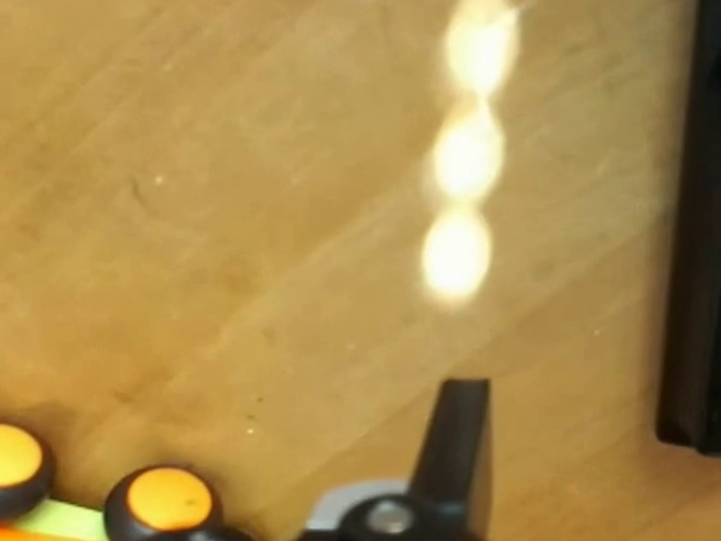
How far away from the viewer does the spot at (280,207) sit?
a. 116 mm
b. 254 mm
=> b. 254 mm
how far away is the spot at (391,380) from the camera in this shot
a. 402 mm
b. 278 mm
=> b. 278 mm
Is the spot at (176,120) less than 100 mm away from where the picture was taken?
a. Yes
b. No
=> b. No
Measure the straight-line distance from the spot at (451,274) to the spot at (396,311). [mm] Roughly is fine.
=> 18 mm
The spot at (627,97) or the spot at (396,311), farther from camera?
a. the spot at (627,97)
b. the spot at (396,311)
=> b. the spot at (396,311)
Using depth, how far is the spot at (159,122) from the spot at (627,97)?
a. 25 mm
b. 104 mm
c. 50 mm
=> b. 104 mm
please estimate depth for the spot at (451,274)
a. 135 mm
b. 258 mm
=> b. 258 mm
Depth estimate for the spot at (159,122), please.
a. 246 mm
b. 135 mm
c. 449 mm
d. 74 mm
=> a. 246 mm
